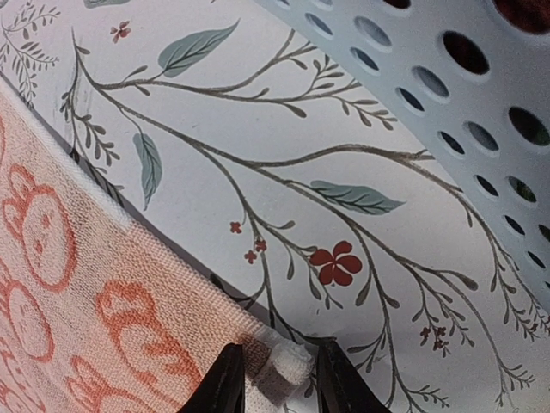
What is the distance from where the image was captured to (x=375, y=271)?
90 mm

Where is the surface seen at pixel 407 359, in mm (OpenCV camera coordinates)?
(49, 57, 91)

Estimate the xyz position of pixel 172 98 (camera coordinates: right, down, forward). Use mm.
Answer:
(-37, -38, 95)

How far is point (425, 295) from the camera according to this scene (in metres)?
0.089

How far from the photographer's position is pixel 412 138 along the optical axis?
86 millimetres

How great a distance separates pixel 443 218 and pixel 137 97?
0.118 meters

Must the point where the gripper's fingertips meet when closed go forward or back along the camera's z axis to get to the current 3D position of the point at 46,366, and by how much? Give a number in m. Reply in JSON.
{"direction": "forward", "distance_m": 0.021}

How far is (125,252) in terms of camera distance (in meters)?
0.101

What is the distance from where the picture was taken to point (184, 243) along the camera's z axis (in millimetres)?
98

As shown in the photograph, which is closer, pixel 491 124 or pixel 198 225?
pixel 491 124

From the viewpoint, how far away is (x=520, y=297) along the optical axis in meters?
0.083

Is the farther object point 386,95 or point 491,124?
point 386,95

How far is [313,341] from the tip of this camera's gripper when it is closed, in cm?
1.2

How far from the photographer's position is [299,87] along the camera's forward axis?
90 mm

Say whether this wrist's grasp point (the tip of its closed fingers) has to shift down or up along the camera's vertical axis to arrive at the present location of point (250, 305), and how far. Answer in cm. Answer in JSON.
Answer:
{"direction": "up", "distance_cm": 1.7}

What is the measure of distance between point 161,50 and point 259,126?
50mm

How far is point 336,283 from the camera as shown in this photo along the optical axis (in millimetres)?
92

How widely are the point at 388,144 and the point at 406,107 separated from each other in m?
0.018

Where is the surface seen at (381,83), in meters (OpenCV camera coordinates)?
(0.027, -0.032, 0.069)

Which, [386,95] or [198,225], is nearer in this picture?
[386,95]

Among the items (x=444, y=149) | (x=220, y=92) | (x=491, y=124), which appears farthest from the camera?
(x=220, y=92)

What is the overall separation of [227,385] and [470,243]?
91 mm

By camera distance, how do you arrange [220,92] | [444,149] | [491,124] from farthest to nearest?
[220,92]
[444,149]
[491,124]

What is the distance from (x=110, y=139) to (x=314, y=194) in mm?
80

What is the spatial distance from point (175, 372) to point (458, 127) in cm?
12.6

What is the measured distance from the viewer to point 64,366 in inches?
4.41

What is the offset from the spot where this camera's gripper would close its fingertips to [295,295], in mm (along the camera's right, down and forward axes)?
(5, -22, 1)
